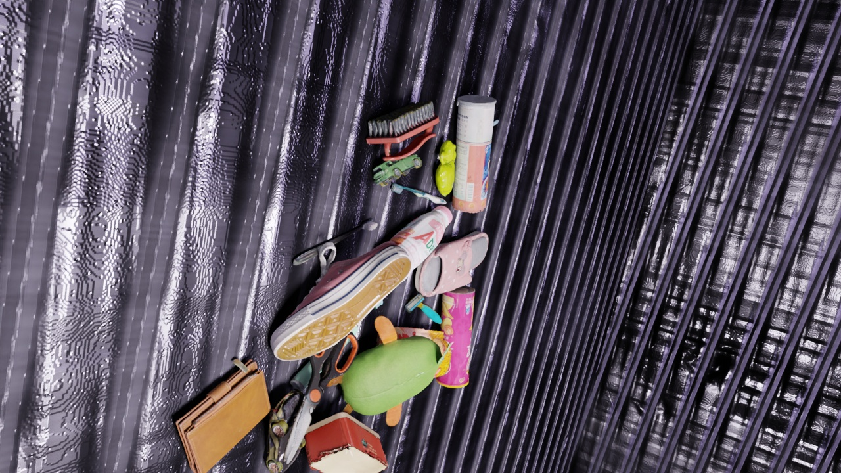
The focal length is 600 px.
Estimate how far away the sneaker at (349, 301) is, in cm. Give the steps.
Edge pixels: (279, 359), (398, 245)
Real span across the view ~ 24.4 cm
Span in the image = sqrt((398 - 279)**2 + (359 - 245)**2) = 165 px
Depth = focal length * real span / span in the image = 600 * 24.4 / 165 = 88.7 cm
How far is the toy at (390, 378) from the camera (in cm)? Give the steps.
Edge pixels: (423, 329), (360, 414)
Real span across the view ~ 18.5 cm
Span in the image = sqrt((423 - 360)**2 + (414 - 329)**2) = 106 px
Depth = focal length * real span / span in the image = 600 * 18.5 / 106 = 104.7 cm
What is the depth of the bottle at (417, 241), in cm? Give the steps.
Edge pixels: (403, 250), (451, 211)
Real span across the view ~ 11.0 cm
Span in the image = sqrt((451 - 403)**2 + (250 - 211)**2) = 62 px
Depth = focal length * real span / span in the image = 600 * 11.0 / 62 = 106.5 cm
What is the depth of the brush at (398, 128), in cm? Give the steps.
Edge pixels: (368, 144), (438, 117)
Real span across the view ~ 11.9 cm
Span in the image = sqrt((438 - 368)**2 + (144 - 117)**2) = 75 px
Depth = focal length * real span / span in the image = 600 * 11.9 / 75 = 95.2 cm
